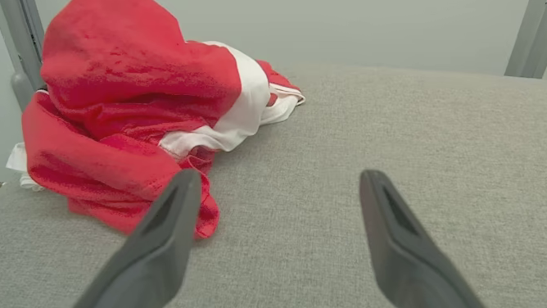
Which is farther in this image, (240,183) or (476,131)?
(476,131)

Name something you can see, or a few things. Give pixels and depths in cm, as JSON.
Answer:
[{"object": "garment", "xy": [128, 100], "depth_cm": 27.5}]

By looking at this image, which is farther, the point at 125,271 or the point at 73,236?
the point at 73,236

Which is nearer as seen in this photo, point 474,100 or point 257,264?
point 257,264

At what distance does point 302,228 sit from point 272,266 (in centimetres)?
3.6

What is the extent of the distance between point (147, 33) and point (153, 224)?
0.213 metres

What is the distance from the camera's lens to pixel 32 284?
0.234 metres

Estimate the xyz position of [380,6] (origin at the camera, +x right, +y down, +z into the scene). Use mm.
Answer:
(200, -276, 752)

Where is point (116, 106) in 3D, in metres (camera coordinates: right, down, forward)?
(-0.108, -0.033, 0.275)

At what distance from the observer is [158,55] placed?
0.257m

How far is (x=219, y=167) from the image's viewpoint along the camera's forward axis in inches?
12.43

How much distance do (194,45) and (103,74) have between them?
0.068 metres

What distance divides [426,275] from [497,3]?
807 mm

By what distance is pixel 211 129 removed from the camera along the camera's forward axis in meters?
0.291

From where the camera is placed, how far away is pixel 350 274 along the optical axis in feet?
0.770

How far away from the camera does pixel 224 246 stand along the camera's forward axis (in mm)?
253

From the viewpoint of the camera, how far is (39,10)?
0.838 metres

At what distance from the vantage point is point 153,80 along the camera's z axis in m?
0.260
